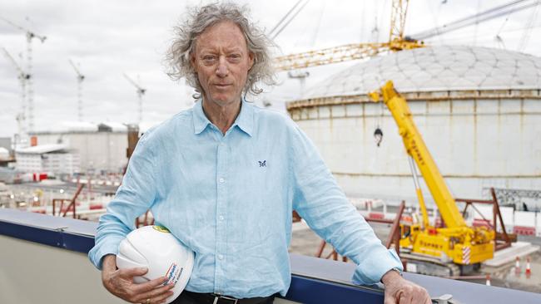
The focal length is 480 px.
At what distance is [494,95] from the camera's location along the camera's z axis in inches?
802

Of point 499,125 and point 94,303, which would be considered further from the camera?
point 499,125

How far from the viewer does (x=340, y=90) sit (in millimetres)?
24719

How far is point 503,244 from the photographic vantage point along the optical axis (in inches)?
540

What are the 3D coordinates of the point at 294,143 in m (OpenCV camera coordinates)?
(0.08, -0.03, 1.67)

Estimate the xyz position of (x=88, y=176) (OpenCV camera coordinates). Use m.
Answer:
(-17.52, 2.37, 46.72)

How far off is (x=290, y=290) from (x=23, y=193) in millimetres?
28235

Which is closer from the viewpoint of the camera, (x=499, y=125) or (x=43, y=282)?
(x=43, y=282)

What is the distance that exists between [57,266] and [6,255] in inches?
26.7

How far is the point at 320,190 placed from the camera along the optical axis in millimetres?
1637

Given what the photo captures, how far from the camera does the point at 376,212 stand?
19797 mm

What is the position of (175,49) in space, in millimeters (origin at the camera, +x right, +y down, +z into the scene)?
(-349, -377, 1778)

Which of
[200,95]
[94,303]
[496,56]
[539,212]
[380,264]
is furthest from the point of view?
[496,56]

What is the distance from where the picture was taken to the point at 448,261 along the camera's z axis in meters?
11.1

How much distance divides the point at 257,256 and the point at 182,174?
38 cm

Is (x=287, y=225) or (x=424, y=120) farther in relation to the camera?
(x=424, y=120)

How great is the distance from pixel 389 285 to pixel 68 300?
218 cm

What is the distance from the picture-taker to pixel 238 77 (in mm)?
1622

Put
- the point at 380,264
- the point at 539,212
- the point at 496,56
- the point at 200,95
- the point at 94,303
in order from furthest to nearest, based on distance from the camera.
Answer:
the point at 496,56, the point at 539,212, the point at 94,303, the point at 200,95, the point at 380,264

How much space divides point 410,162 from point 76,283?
1040 centimetres

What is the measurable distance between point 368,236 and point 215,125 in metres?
0.63

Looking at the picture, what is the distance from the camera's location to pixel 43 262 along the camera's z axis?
9.94ft

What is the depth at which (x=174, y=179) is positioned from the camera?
1.68 m
